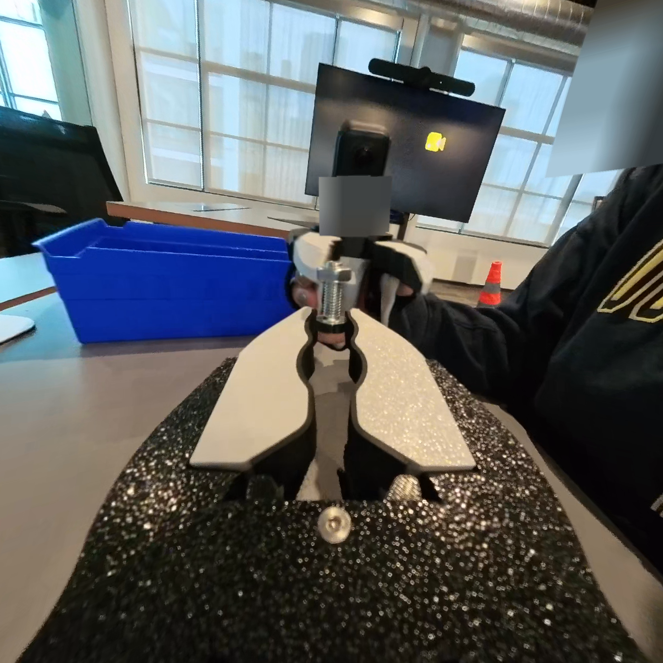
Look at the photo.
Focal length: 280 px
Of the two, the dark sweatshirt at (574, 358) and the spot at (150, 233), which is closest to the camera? The dark sweatshirt at (574, 358).
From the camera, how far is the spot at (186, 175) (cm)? Close to 368 cm.
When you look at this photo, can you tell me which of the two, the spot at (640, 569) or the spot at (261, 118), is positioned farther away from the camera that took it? The spot at (261, 118) is more distant.
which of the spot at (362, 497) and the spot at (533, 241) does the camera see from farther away The spot at (533, 241) sits farther back.
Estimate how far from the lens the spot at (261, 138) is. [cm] Its depth is about 358 cm.
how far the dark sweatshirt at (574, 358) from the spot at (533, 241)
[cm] Estimated: 506 cm.
